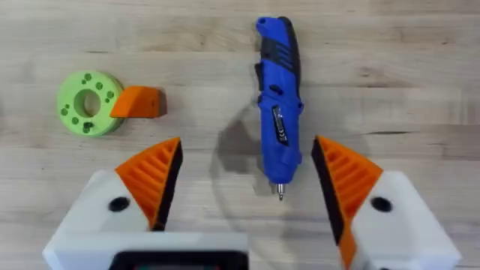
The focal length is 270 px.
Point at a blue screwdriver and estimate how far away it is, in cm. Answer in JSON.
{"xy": [277, 68], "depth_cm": 32.4}
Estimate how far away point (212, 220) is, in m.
0.378
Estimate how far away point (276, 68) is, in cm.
32.5
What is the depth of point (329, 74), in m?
0.357
